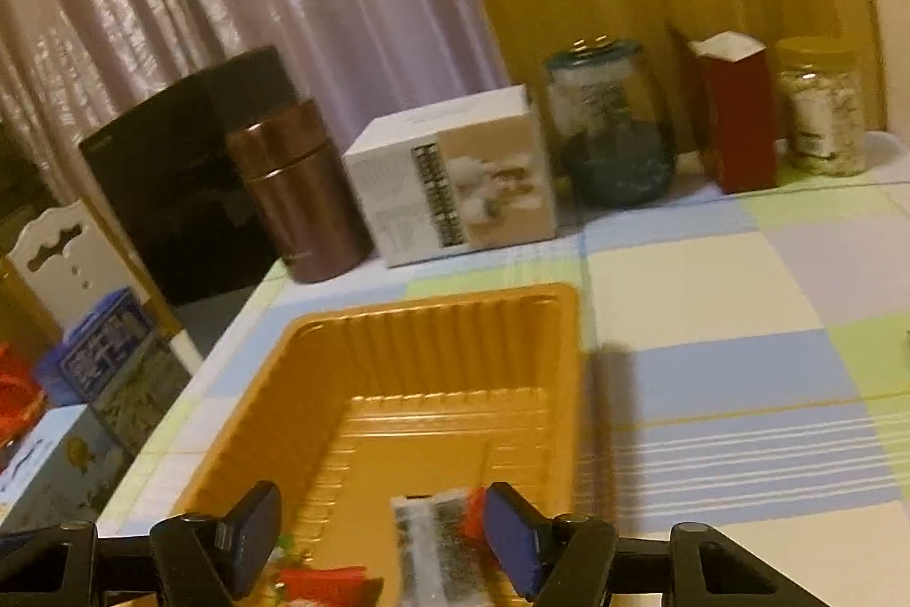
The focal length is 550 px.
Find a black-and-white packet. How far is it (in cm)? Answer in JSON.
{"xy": [438, 558], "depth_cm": 25.0}
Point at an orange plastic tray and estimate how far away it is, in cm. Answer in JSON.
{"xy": [566, 368], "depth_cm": 27.2}
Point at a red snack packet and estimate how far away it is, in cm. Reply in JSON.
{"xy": [329, 587], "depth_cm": 26.0}
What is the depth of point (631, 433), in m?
0.296
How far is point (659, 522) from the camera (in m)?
0.243
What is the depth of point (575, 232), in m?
0.503
